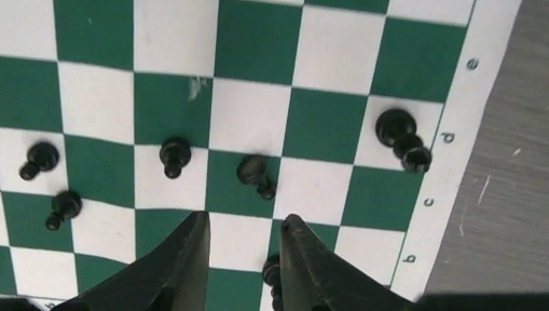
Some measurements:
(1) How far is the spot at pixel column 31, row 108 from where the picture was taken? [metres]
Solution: That's 0.223 m.
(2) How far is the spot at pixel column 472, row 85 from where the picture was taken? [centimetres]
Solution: Estimated at 22.4 cm.
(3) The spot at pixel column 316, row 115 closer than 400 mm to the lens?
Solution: Yes
